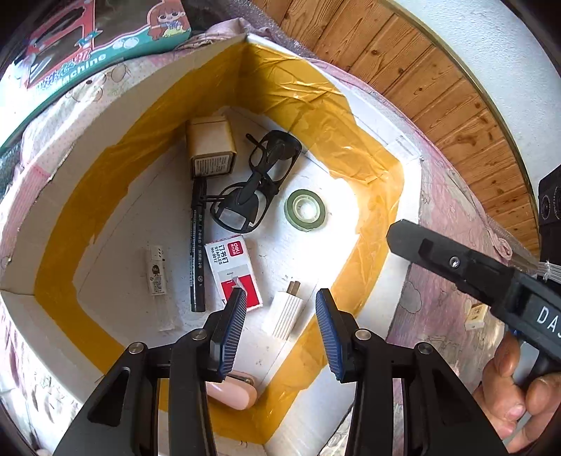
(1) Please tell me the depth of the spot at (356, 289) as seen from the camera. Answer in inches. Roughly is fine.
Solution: About 7 in.
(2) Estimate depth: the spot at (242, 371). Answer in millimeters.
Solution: Maybe 189 mm.
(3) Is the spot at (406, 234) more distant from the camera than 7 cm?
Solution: Yes
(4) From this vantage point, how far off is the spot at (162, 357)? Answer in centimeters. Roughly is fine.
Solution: Maybe 7 cm.
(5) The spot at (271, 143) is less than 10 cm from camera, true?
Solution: No
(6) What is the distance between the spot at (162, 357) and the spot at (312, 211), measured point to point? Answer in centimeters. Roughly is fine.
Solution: Straight line: 22 cm.
